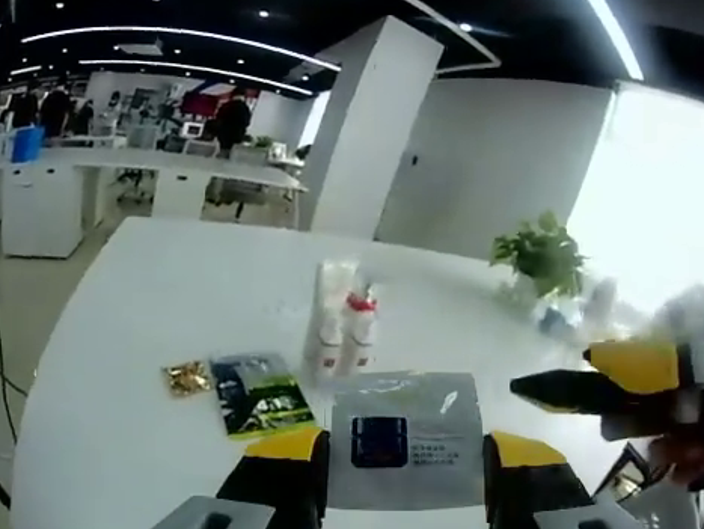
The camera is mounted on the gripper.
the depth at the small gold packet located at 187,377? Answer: Somewhere near 38.7 cm.
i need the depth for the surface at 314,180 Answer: It's about 292.6 cm away.
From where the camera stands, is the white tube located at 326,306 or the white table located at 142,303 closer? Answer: The white tube is closest.
